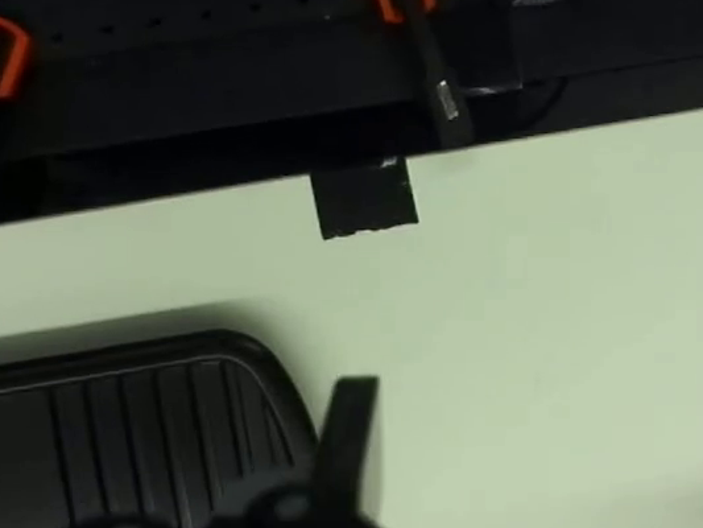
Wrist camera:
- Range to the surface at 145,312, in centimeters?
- 51.0 cm from the camera.
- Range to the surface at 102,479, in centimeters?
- 51.0 cm from the camera.
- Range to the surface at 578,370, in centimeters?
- 49.9 cm from the camera.
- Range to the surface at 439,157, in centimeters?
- 50.3 cm from the camera.
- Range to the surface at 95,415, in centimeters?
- 50.9 cm from the camera.
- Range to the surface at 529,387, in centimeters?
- 50.0 cm from the camera.
